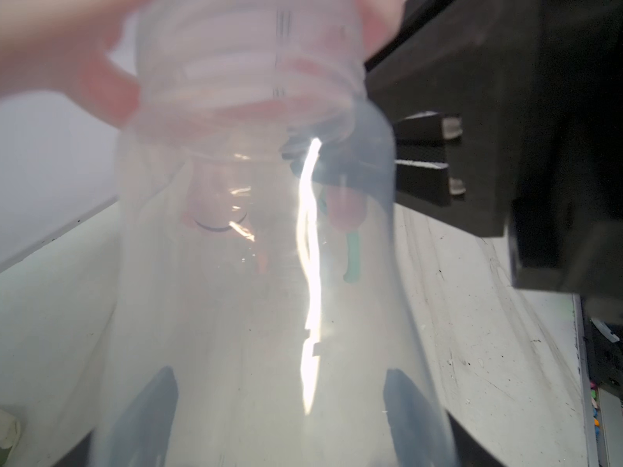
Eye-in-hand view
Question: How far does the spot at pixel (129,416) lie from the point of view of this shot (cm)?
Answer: Its depth is about 6 centimeters.

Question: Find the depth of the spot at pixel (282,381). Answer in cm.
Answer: Its depth is about 29 centimeters.

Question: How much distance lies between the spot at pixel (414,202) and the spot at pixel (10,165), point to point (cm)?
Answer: That's roughly 50 centimeters.

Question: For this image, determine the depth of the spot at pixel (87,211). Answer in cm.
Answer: Maybe 43 centimeters.

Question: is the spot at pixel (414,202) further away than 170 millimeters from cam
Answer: Nope

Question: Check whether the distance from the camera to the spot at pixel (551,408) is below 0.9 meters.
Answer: Yep

